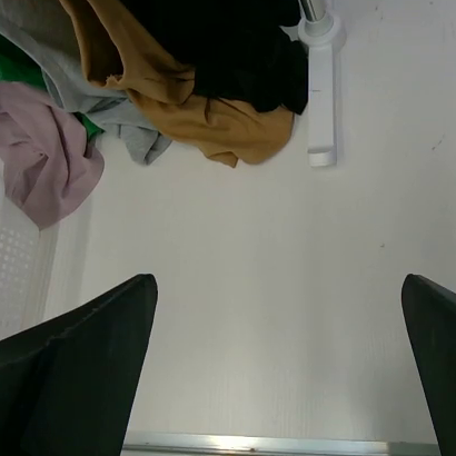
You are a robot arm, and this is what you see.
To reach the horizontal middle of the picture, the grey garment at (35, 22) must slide right.
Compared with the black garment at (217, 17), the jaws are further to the right in the image.
